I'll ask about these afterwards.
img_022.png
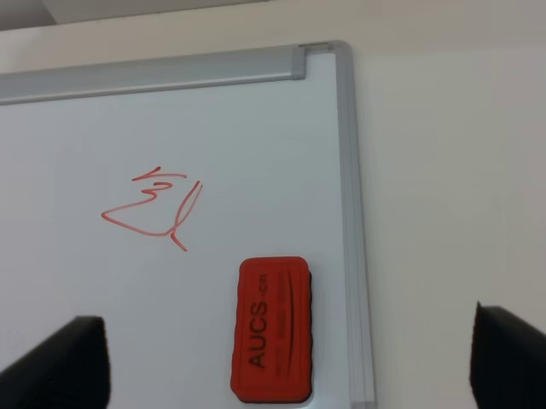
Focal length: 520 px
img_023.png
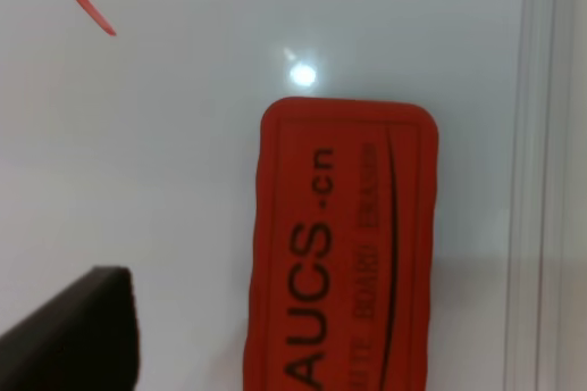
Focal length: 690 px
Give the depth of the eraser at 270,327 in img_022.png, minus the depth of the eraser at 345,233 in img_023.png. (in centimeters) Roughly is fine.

17

